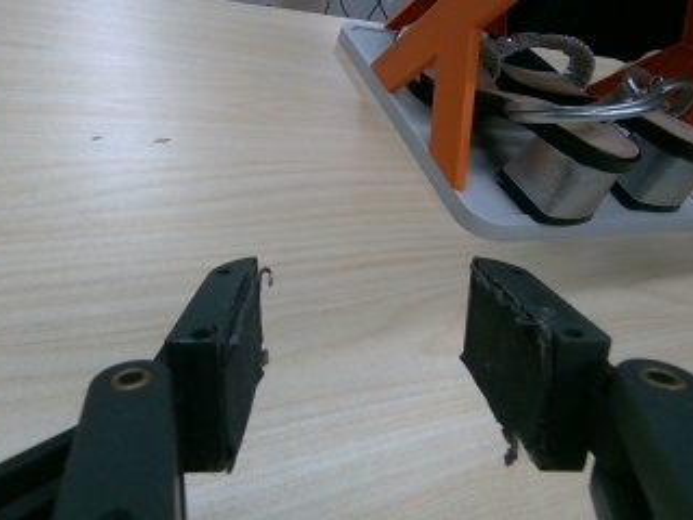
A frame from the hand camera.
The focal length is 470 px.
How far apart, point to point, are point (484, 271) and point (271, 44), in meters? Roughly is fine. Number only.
0.34

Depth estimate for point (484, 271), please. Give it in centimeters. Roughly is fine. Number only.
10

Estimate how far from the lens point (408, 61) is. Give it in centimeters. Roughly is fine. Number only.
33

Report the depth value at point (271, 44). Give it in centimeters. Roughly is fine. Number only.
38

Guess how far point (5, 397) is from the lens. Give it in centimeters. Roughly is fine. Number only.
15

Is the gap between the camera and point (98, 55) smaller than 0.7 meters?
yep

